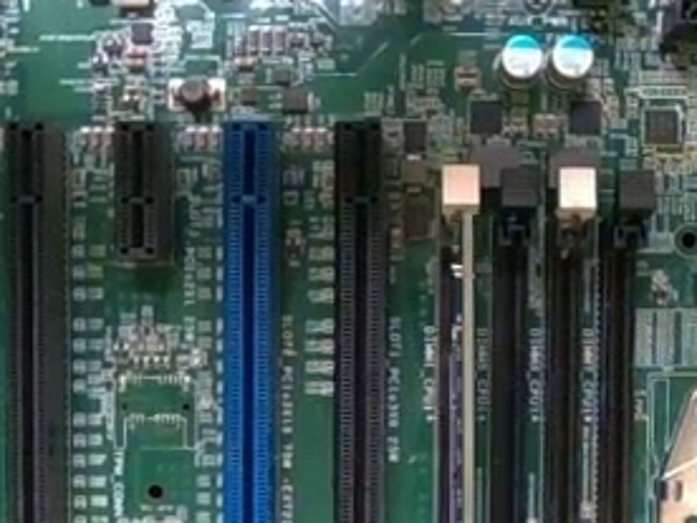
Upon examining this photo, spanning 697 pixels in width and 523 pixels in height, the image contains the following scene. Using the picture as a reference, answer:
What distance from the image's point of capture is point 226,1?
0.653 feet

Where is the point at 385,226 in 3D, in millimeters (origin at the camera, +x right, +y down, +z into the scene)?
(7, -6, 191)

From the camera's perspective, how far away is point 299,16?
19.8 cm

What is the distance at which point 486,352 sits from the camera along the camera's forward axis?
0.621 ft

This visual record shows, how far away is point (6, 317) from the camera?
0.194 metres

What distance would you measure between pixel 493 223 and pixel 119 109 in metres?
0.075

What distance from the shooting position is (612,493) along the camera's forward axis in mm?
185

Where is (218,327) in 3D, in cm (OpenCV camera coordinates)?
(-2.5, 1.3, 19.4)

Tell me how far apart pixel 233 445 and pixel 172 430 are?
0.016 m

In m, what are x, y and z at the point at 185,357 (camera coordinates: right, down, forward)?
(-0.031, 0.019, 0.194)

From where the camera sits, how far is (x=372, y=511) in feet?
0.608

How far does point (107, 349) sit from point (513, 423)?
0.080 m

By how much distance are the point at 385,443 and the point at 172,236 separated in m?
0.057

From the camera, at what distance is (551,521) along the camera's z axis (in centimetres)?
18.5

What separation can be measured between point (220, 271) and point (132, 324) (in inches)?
0.79

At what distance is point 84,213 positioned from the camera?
197 mm

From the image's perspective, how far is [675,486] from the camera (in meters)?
0.185

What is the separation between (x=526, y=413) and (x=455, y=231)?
0.037 metres
